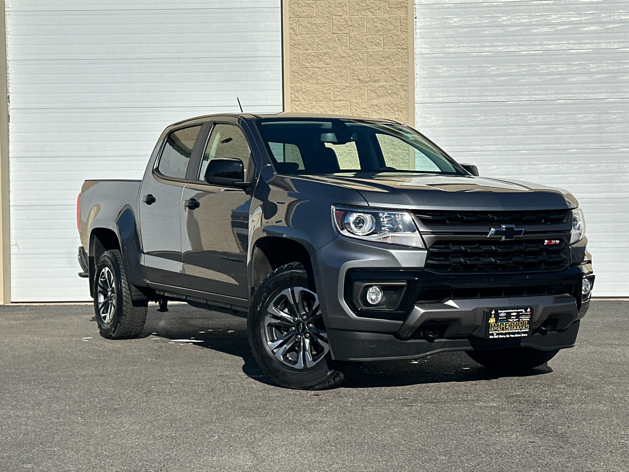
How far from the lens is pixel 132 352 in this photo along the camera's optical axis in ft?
26.2

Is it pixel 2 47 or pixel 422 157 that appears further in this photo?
pixel 2 47

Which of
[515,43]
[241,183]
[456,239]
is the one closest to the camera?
[456,239]

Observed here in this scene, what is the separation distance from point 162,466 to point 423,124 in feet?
29.0

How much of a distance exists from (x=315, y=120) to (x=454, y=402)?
2744 mm

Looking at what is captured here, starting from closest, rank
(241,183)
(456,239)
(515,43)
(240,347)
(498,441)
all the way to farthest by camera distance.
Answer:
(498,441)
(456,239)
(241,183)
(240,347)
(515,43)

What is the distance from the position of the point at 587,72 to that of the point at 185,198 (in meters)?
7.17

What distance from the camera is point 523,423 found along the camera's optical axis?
17.0 feet

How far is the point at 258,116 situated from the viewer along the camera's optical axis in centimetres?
730

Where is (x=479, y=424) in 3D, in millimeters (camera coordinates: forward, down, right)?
(5125, 1062, 929)

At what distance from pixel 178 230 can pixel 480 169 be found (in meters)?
6.07

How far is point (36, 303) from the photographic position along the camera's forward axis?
42.1ft

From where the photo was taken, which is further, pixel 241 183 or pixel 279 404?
pixel 241 183

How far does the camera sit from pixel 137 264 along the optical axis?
27.0 ft

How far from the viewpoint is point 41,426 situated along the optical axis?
5180 millimetres

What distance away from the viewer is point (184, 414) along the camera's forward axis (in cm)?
545

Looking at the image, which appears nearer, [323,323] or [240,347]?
[323,323]

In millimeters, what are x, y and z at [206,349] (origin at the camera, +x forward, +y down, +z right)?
(8172, 1019, -973)

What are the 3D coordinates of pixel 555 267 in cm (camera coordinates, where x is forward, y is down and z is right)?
(602, 21, 159)

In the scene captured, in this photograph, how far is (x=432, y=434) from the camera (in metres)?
4.91

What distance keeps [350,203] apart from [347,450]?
1675 mm

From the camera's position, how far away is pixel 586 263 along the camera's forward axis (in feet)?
20.6

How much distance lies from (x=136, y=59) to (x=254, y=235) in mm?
7047
